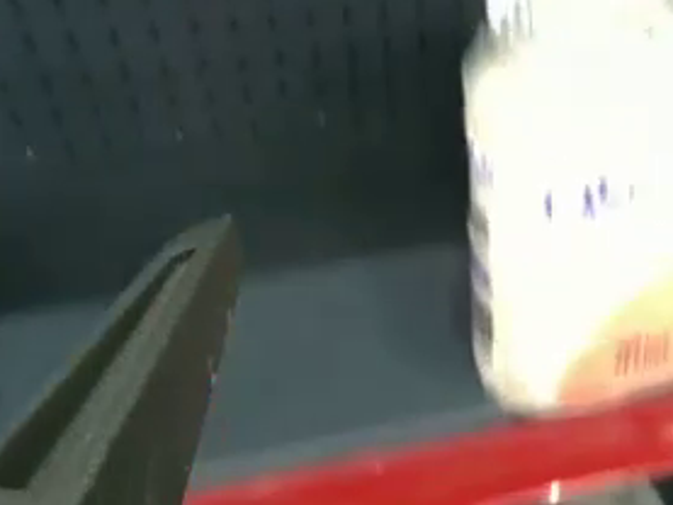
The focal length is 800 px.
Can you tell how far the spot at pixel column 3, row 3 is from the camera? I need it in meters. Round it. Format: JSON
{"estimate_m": 0.53}
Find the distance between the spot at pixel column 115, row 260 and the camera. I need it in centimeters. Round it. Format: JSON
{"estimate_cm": 48}
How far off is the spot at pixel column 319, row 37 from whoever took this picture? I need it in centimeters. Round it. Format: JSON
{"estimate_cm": 54}
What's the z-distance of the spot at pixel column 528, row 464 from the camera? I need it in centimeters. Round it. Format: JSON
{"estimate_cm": 35}
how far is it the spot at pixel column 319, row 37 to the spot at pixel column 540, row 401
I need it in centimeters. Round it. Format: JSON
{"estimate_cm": 30}
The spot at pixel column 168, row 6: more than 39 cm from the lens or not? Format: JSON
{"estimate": true}
